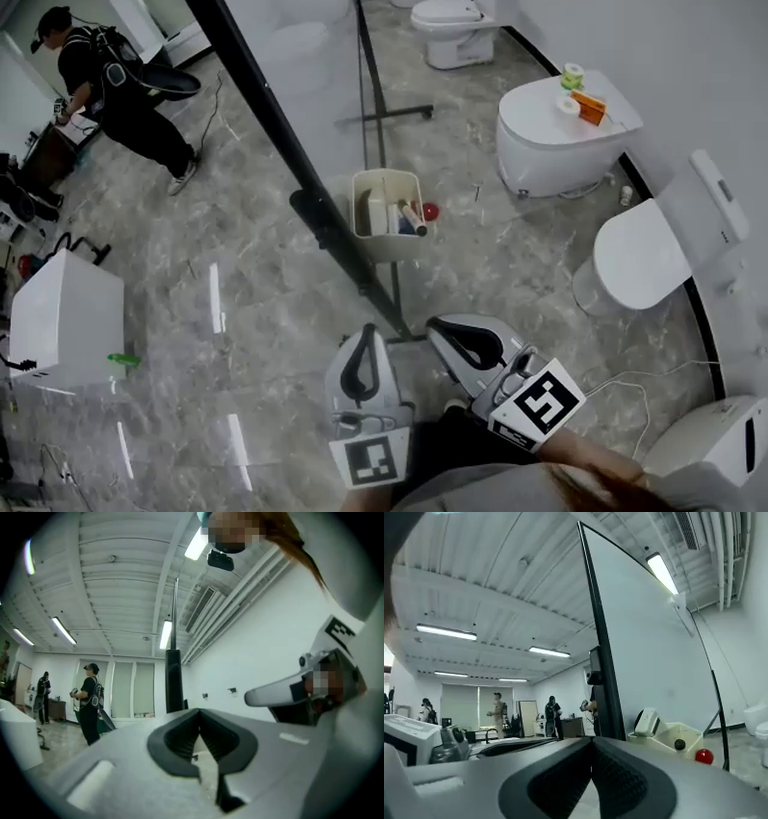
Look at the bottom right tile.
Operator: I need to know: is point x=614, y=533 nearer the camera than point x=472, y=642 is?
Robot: yes
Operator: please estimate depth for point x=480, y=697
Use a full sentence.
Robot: Point x=480, y=697 sits 5.17 m from the camera.
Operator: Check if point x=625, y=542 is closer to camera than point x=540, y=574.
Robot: yes
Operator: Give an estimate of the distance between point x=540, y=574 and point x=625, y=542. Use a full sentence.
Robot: Measured point to point, point x=540, y=574 and point x=625, y=542 are 1.14 m apart.
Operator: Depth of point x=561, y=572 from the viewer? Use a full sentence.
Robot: From the viewpoint of this photo, point x=561, y=572 is 1.75 m away.
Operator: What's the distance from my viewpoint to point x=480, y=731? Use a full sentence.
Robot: Seen from the camera, point x=480, y=731 lies at a depth of 4.91 m.
